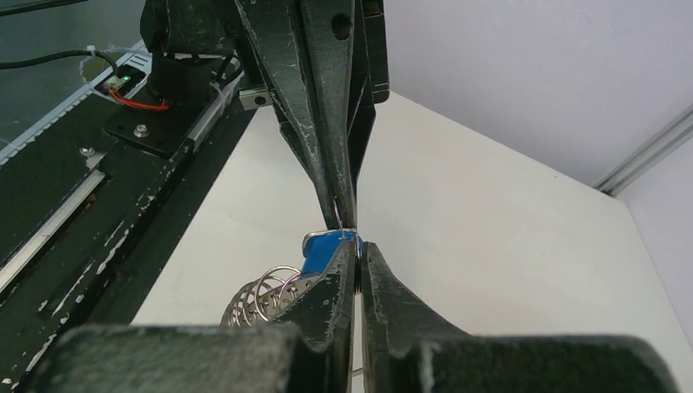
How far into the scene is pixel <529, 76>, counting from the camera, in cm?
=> 71.2 cm
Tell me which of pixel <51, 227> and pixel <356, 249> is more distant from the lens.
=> pixel <51, 227>
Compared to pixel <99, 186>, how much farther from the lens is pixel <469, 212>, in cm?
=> 18.9 cm
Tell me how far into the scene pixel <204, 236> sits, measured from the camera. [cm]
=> 39.2 cm
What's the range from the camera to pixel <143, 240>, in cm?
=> 38.0 cm
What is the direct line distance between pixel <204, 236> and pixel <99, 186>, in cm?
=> 10.4 cm
